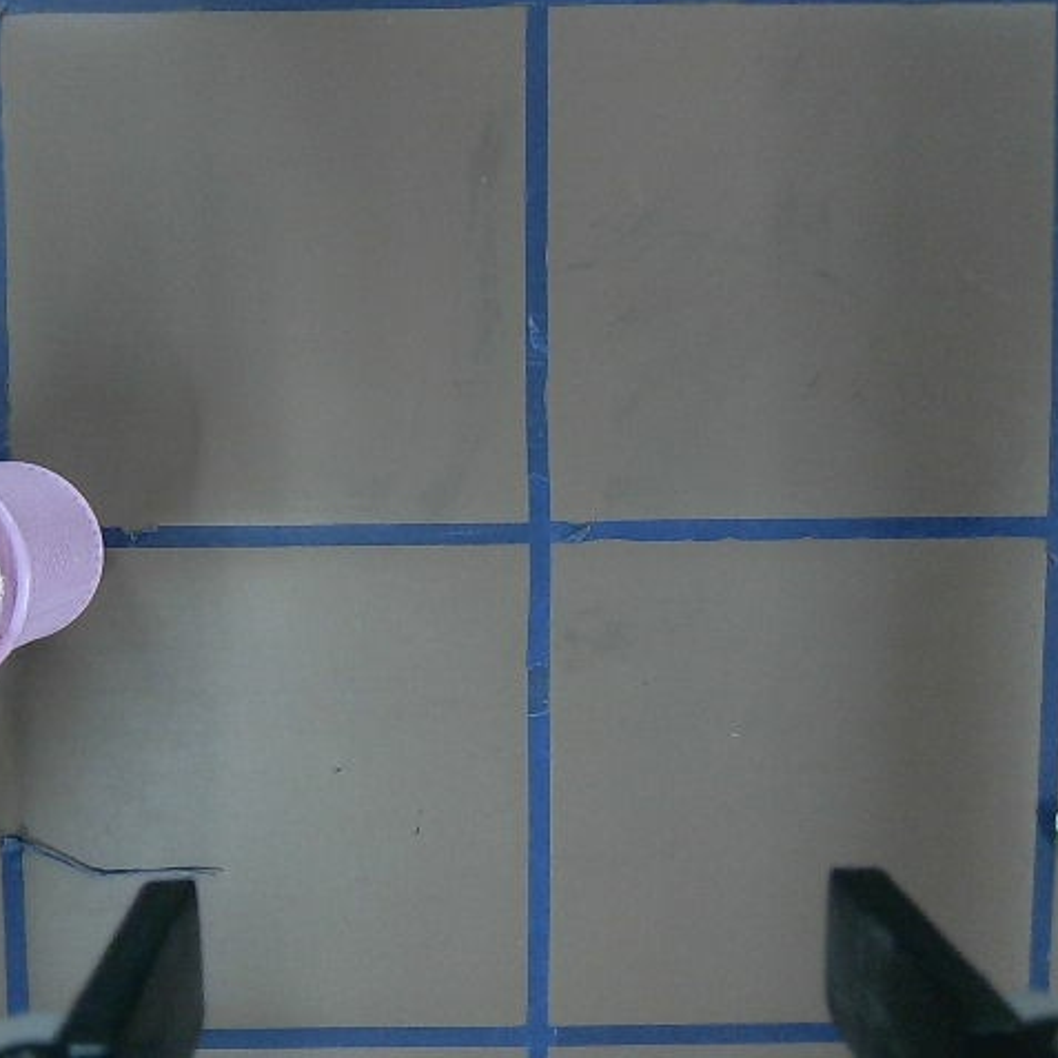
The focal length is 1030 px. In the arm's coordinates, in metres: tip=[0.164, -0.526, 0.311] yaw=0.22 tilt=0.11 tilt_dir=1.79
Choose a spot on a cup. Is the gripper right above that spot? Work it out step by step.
Cup: at (72, 560)
Spot straight below the gripper: (460, 648)
Error right in the picture ≈ -0.162 m
Error up in the picture ≈ 0.046 m
Picture right, in the arm's axes = (cos(yaw), sin(yaw)) = (cos(0.22), sin(0.22)) = (0.976, 0.218)
Picture up, in the arm's axes = (-sin(yaw), cos(yaw)) = (-0.218, 0.976)
Move = error right × picture right + error up × picture up = -0.162 × (0.976, 0.218) + 0.046 × (-0.218, 0.976) = (-0.168, 0.010) m
Goal = tip + move = (0.164, -0.526) + (-0.168, 0.010) = (-0.004, -0.516) m
Distance to move = √((-0.168)² + 0.010²) = 0.168 m
Lined up (within 0.02 m)? 0.168 ≥ 0.02, so no
